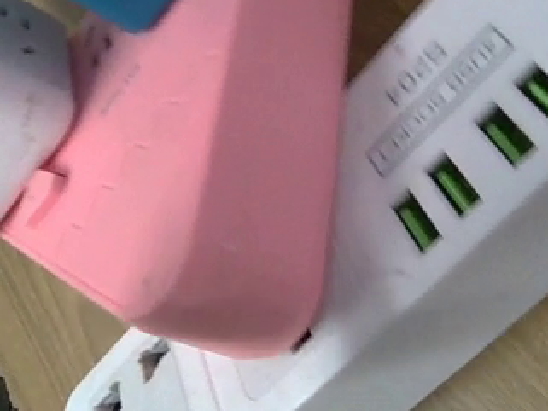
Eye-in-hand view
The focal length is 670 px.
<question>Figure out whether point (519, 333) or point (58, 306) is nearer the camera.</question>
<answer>point (519, 333)</answer>
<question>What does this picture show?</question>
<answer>A pink plastic object lies against a white power strip with green USB ports, with white and blue objects partly in view, all on a wooden surface.</answer>
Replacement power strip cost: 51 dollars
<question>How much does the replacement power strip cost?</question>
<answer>51 dollars</answer>
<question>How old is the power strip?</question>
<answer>I can't tell its age from the photo.</answer>
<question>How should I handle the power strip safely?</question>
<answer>Unplug it first and keep it dry.</answer>
